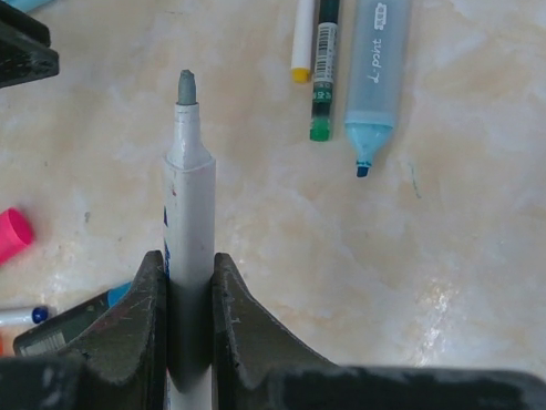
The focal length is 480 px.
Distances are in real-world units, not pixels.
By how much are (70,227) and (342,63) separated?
18.0 centimetres

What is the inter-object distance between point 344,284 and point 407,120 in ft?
0.282

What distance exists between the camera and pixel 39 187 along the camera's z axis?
279mm

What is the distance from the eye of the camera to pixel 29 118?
0.282m

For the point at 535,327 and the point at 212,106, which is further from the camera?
the point at 212,106

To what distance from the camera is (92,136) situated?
0.899ft

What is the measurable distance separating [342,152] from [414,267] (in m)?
0.066

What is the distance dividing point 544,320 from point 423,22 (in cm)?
14.9

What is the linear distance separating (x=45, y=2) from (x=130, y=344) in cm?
27.8

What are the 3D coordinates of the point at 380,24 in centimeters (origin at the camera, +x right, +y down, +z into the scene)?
(5.0, -8.6, 23.4)

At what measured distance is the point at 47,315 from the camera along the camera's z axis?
27.1 cm

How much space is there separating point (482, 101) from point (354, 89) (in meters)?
0.059

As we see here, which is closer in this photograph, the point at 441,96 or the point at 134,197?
the point at 441,96

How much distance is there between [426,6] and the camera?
0.803 ft

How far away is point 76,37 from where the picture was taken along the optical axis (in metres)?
0.279

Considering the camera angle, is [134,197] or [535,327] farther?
[134,197]

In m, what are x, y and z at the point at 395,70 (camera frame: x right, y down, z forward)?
(0.057, -0.064, 0.234)

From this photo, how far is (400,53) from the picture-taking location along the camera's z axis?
23.5 cm

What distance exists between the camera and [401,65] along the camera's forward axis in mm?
238

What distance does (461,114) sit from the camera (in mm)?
240

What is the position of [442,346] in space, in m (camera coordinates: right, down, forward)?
(0.078, 0.066, 0.236)
